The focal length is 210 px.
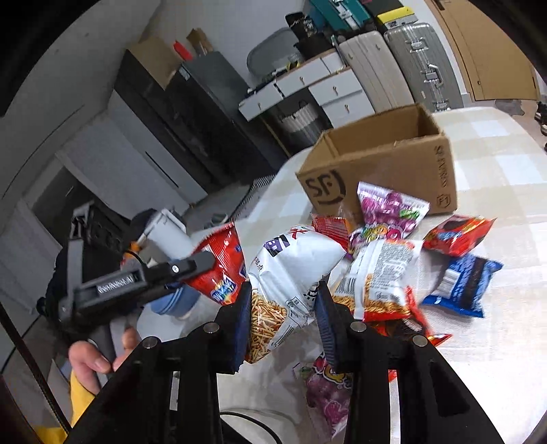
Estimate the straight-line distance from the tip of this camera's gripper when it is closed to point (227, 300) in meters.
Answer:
0.112

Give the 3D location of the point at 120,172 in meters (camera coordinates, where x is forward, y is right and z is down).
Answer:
(2.325, -2.433, -0.948)

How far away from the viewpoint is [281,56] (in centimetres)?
125.0

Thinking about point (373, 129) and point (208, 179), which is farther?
point (208, 179)

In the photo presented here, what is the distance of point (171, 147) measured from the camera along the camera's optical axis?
221.4cm

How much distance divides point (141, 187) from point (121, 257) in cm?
323.8

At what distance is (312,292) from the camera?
0.367ft

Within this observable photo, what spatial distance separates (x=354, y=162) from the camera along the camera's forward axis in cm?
21.3

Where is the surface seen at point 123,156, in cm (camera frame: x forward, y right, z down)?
(231.7, -241.3, -121.4)

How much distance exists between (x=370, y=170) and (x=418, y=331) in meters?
0.171

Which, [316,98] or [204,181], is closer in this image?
[316,98]

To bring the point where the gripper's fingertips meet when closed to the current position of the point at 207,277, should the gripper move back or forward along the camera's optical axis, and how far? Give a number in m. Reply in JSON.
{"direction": "forward", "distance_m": 0.080}

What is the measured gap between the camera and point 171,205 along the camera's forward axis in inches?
115.77

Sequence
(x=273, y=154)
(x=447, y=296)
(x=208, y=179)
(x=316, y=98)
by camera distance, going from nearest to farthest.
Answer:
(x=447, y=296)
(x=316, y=98)
(x=273, y=154)
(x=208, y=179)

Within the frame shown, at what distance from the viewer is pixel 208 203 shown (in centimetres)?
253.6

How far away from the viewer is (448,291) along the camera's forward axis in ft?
0.451

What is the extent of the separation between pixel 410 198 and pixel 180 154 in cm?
271.0

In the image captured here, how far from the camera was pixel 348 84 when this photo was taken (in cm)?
106.3

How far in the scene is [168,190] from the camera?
2890mm

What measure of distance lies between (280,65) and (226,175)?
1353 millimetres

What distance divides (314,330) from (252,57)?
2067 millimetres

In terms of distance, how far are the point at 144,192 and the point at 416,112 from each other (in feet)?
11.047

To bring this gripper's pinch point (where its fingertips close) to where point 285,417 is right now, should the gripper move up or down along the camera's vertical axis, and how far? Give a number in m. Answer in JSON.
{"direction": "down", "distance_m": 0.150}

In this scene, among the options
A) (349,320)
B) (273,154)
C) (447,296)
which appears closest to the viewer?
(349,320)

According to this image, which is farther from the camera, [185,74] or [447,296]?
[185,74]

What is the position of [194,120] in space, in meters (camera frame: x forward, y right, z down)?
(1.713, -0.876, -1.152)

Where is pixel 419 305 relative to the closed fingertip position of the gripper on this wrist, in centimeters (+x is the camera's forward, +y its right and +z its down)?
(3.6, 13.1, 3.1)
